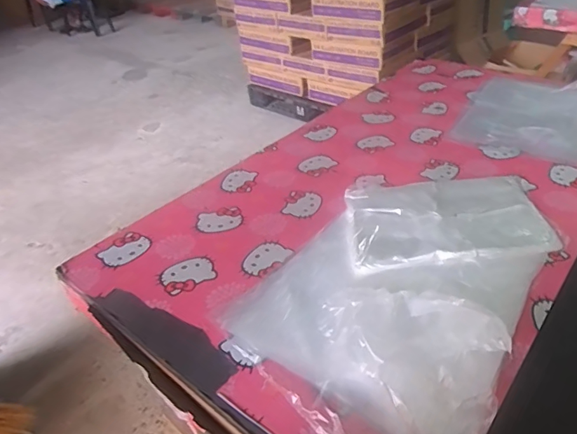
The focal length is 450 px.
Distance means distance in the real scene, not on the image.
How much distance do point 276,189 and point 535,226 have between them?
1.620ft

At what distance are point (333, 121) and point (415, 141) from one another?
0.789 feet

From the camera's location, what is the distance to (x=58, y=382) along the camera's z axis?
176.3 centimetres

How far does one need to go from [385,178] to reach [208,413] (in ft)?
1.801

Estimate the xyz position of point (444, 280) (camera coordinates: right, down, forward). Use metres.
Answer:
(0.230, 0.093, 0.653)

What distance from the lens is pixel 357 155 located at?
1022 millimetres

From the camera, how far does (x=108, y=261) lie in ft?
2.660

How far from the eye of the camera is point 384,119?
115.0cm

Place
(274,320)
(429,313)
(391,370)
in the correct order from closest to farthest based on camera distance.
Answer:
(391,370) < (429,313) < (274,320)

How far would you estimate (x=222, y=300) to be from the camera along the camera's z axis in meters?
0.699

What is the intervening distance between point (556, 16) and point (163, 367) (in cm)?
231.7

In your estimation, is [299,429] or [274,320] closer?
[299,429]

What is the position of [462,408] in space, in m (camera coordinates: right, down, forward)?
(0.189, 0.206, 0.484)

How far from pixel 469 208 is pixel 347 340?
1.207 feet

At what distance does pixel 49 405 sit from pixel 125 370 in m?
0.243

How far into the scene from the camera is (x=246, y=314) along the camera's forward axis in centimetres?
66.7

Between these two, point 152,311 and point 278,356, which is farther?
point 152,311

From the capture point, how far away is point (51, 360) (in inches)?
73.19

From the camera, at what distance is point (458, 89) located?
126.2 centimetres

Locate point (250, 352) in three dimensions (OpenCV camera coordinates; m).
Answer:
(-0.047, 0.175, 0.614)

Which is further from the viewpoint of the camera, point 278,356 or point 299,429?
point 278,356

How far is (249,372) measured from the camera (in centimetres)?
59.5

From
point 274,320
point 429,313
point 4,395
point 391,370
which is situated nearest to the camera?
point 391,370
